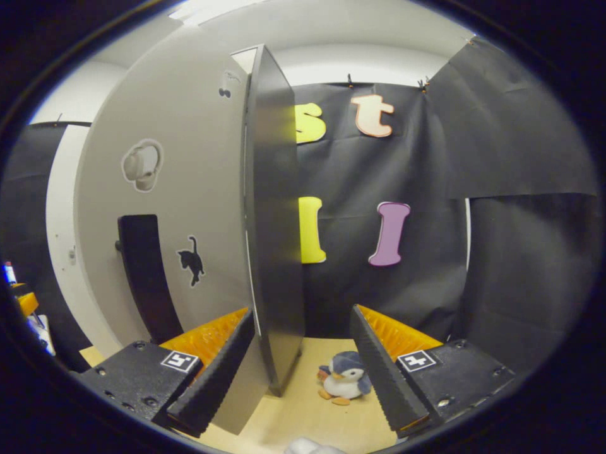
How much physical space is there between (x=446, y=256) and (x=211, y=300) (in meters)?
0.911

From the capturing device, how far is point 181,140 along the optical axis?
0.558 feet

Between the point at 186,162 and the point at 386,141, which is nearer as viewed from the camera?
the point at 186,162

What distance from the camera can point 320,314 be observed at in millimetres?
843

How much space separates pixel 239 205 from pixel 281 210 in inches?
5.98

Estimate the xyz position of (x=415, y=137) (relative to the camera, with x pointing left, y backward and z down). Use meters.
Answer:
(-0.493, -0.710, -0.448)

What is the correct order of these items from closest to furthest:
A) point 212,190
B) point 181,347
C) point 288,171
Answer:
point 181,347
point 212,190
point 288,171

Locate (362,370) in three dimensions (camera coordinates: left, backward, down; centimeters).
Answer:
(-14.0, -34.3, 37.8)

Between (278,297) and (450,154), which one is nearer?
(278,297)

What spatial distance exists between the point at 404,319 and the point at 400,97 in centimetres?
122.0

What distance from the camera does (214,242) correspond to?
237mm

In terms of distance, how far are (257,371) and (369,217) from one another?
0.708 m

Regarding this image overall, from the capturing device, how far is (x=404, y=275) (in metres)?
0.782

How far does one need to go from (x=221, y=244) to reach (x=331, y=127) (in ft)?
2.554

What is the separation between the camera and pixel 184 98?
15.5 centimetres

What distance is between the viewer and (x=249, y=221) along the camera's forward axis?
0.999ft

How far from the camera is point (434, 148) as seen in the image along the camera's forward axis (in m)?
0.700

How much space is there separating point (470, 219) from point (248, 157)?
2.888ft

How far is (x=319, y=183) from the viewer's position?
0.804 meters

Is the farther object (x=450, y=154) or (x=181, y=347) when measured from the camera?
(x=450, y=154)

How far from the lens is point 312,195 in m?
0.811

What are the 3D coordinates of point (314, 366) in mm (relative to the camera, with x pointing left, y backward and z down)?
(-42, -555, 556)

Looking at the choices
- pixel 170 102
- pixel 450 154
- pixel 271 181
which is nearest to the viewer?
pixel 170 102
